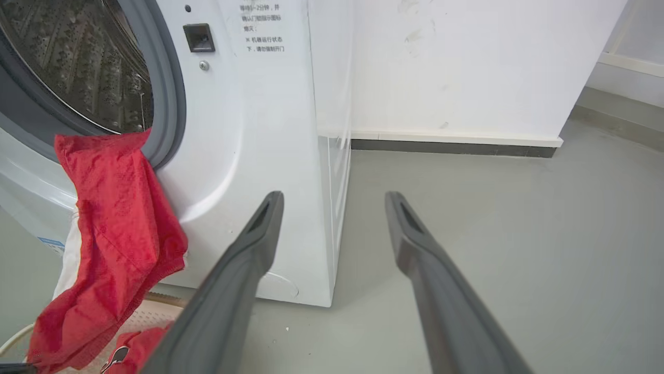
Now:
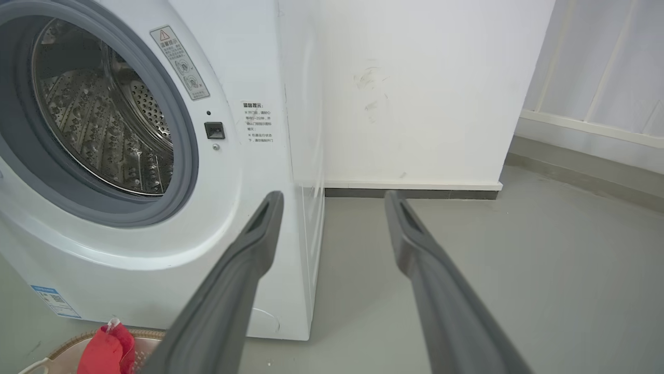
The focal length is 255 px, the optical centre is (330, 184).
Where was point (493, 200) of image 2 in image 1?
[548, 158]
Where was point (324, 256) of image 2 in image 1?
[349, 214]
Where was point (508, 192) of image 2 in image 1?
[567, 150]
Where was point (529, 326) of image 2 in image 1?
[587, 308]
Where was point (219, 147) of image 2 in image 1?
[208, 66]
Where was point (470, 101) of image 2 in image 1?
[542, 30]
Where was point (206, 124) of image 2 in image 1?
[187, 28]
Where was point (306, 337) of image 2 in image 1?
[328, 304]
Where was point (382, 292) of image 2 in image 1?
hidden
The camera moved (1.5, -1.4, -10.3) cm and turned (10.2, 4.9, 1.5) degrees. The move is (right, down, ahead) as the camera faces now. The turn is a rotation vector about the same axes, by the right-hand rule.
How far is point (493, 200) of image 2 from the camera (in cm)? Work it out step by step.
Match in image 1: (548, 158)
Lens distortion: too large to triangulate
Depth by eye ≈ 100.9 cm
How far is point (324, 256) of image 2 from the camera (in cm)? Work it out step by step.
Match in image 1: (349, 214)
Lens distortion: small
With the camera's turn undone = (349, 214) rotated by (-10.2, -4.9, -1.5) degrees = (329, 261)
Disparity in x = 329 - 324 = 5 px, too small to triangulate
Depth by eye ≈ 78.5 cm
